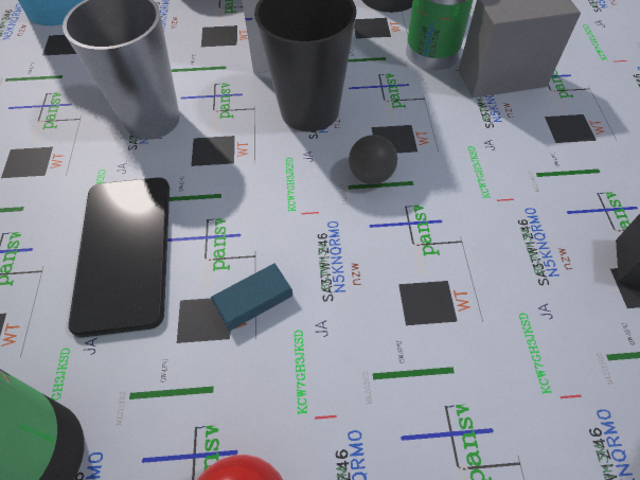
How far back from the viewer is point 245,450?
0.337 m

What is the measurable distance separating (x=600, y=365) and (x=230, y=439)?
0.268 m

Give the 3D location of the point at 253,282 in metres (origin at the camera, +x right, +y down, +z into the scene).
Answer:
(-0.051, 0.033, 0.388)

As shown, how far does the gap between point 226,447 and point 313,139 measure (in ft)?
0.929

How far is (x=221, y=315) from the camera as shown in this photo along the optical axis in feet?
1.229

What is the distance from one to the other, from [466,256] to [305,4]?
0.860 feet

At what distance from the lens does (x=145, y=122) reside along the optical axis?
467 millimetres

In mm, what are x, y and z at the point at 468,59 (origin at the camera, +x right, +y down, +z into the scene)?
(149, -180, 504)

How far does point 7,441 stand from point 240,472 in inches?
4.70

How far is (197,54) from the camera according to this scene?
0.555 metres

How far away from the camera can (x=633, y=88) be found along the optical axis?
51.7 centimetres

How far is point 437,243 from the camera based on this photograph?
1.381 ft

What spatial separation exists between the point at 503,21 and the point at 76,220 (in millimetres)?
410

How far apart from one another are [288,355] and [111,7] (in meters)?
0.330

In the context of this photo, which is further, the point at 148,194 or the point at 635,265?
the point at 148,194

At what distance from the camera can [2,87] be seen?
53.1 centimetres

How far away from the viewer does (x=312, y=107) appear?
18.09 inches

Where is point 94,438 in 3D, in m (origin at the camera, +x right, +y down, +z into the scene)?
(-0.152, 0.134, 0.343)

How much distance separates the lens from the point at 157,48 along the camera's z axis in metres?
0.417
